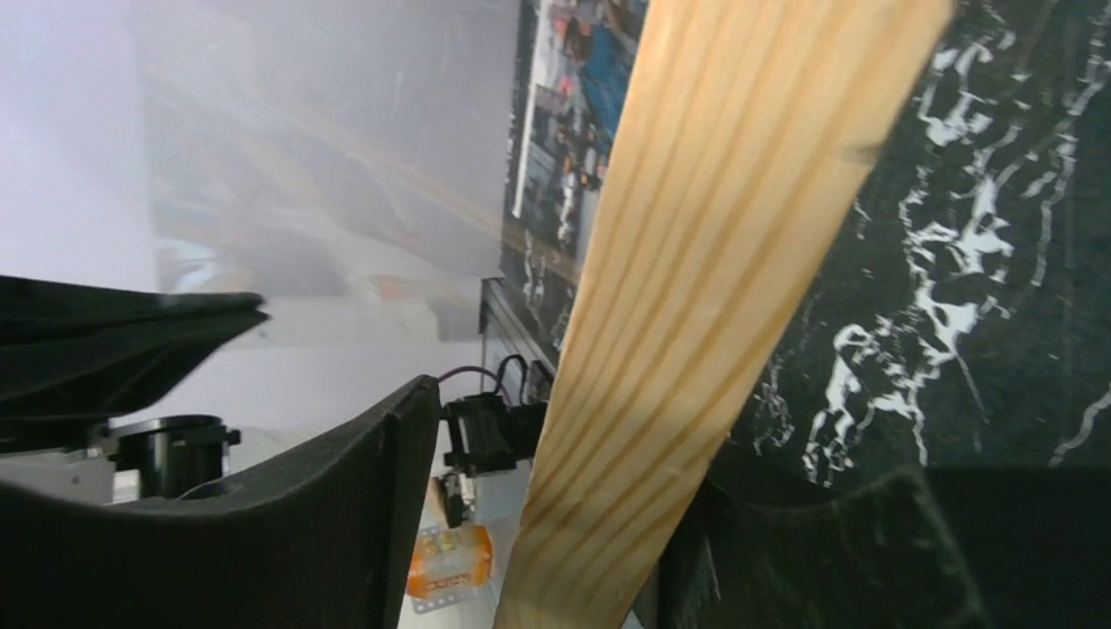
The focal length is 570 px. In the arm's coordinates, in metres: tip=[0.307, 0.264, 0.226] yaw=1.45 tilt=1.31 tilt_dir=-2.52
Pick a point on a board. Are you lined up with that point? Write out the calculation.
Board: at (773, 79)
Spot straight below the gripper: (1009, 345)
Error right in the image ≈ 0.094 m, after correcting for the viewing angle (in raw pixels, the point is left of the landing spot)
Error up in the image ≈ 0.049 m
Image right, in the arm's axes = (cos(yaw), sin(yaw)) = (cos(1.45), sin(1.45)) = (0.121, 0.993)
Image up, in the arm's axes = (-sin(yaw), cos(yaw)) = (-0.993, 0.121)
Move = error right × image right + error up × image up = 0.094 × (0.121, 0.993) + 0.049 × (-0.993, 0.121) = (-0.037, 0.099) m
Goal = tip + move = (0.307, 0.264) + (-0.037, 0.099) = (0.270, 0.363) m
Length of the move = √((-0.037)² + 0.099²) = 0.106 m
Lined up (within 0.02 m)? 0.106 ≥ 0.02, so no
